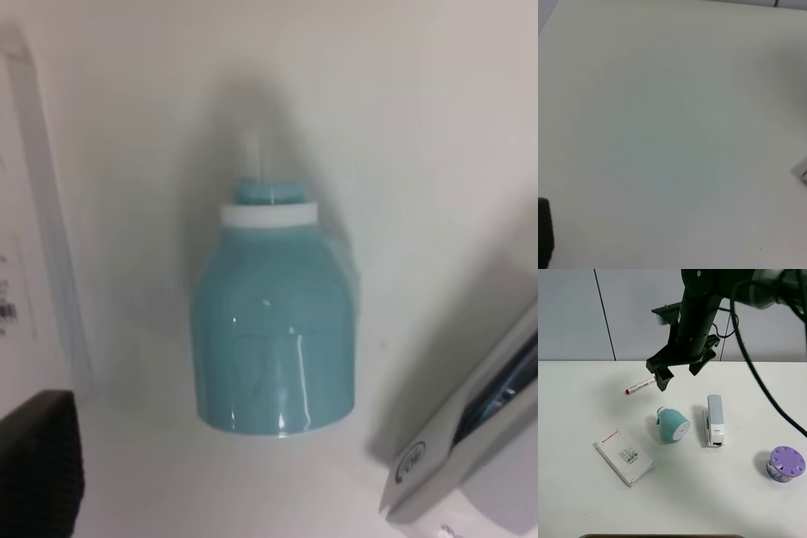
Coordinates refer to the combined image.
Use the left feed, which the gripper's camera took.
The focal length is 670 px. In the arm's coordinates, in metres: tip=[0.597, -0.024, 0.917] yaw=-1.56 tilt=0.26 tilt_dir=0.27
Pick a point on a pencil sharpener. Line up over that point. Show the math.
Pencil sharpener: pixel (270, 337)
Going straight down, the gripper lands at: (336, 318)
Gap right in the image ≈ -0.021 m
Gap up in the image ≈ -0.004 m
Image right, in the arm's axes = (cos(yaw), sin(yaw)) = (cos(-1.56), sin(-1.56)) = (0.011, -1.000)
Image up, in the arm's axes = (-sin(yaw), cos(yaw)) = (1.000, 0.011)
Move = gap right × image right + gap up × image up = -0.021 × (0.011, -1.000) + (-0.004) × (1.000, 0.011) = (-0.004, 0.021) m
Target = tip + move = (0.597, -0.024) + (-0.004, 0.021) = (0.593, -0.003) m
Length of the move = √((-0.004)² + 0.021²) = 0.021 m
Lined up before moving (within 0.02 m)? 0.021 ≥ 0.02, so no
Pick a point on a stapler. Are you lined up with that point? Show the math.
Stapler: pixel (527, 426)
Going straight down, the gripper lands at: (336, 318)
Gap right in the image ≈ 0.068 m
Gap up in the image ≈ -0.041 m
Image right, in the arm's axes = (cos(yaw), sin(yaw)) = (cos(-1.56), sin(-1.56)) = (0.011, -1.000)
Image up, in the arm's axes = (-sin(yaw), cos(yaw)) = (1.000, 0.011)
Move = gap right × image right + gap up × image up = 0.068 × (0.011, -1.000) + (-0.041) × (1.000, 0.011) = (-0.040, -0.068) m
Target = tip + move = (0.597, -0.024) + (-0.040, -0.068) = (0.557, -0.092) m
Length of the move = √((-0.040)² + (-0.068)²) = 0.079 m
Lined up (within 0.02 m)? 0.079 ≥ 0.02, so no
